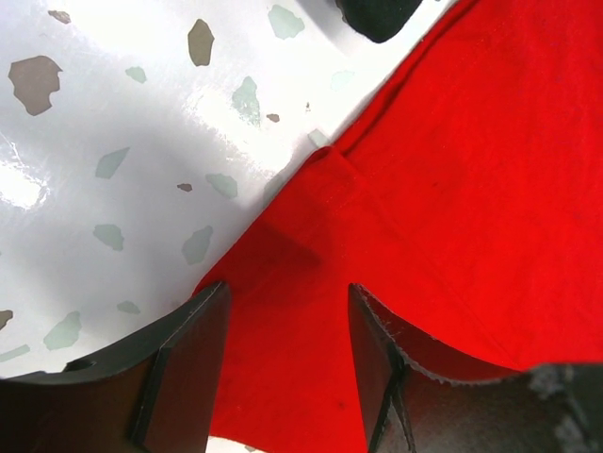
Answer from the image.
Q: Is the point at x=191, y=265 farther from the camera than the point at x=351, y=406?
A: no
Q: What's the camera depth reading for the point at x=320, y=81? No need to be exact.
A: around 6in
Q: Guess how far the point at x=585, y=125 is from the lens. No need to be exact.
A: around 8in
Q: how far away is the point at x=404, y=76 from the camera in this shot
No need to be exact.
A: around 6in
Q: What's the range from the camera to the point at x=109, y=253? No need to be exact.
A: around 5in
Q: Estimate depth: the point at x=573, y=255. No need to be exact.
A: around 10in
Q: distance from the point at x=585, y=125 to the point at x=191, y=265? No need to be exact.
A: around 9in
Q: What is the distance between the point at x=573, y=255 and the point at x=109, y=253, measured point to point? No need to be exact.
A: around 11in
